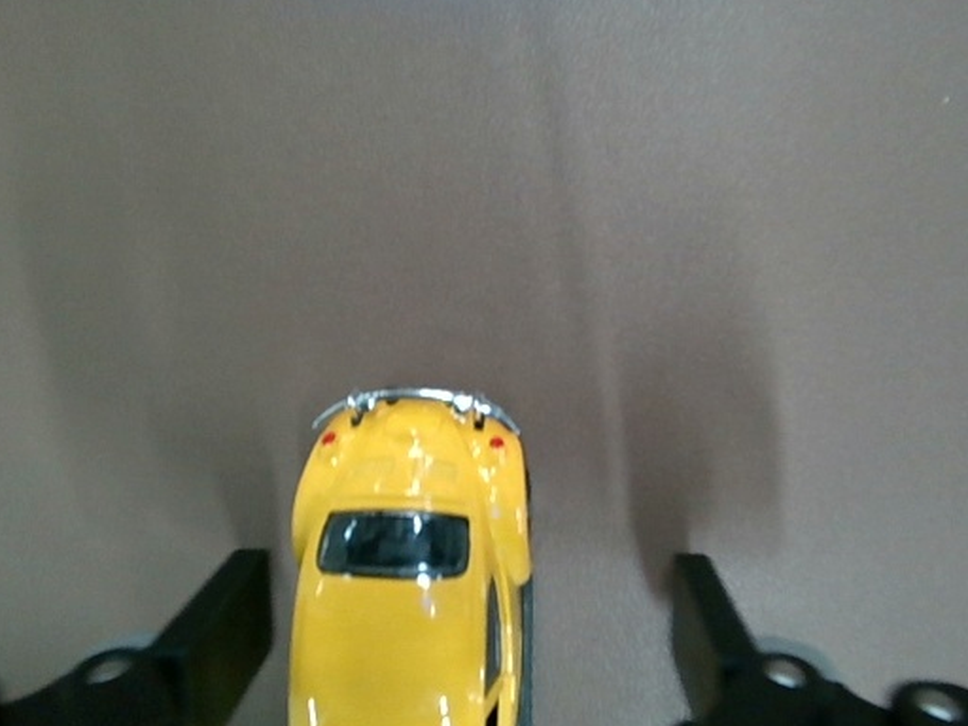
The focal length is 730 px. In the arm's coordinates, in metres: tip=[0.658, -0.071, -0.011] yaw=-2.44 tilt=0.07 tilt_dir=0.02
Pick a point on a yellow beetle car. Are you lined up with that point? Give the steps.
Yellow beetle car: pixel (411, 518)
Going straight down, the gripper lands at: (478, 575)
Gap right in the image ≈ -0.007 m
Gap up in the image ≈ 0.028 m
Image right, in the arm's axes = (cos(yaw), sin(yaw)) = (cos(-2.44), sin(-2.44)) = (-0.764, -0.645)
Image up, in the arm's axes = (-sin(yaw), cos(yaw)) = (0.645, -0.764)
Move = gap right × image right + gap up × image up = -0.007 × (-0.764, -0.645) + 0.028 × (0.645, -0.764) = (0.023, -0.017) m
Target = tip + move = (0.658, -0.071) + (0.023, -0.017) = (0.681, -0.088) m
Length of the move = √(0.023² + (-0.017)²) = 0.029 m
Lined up (within 0.02 m)? 0.029 ≥ 0.02, so no
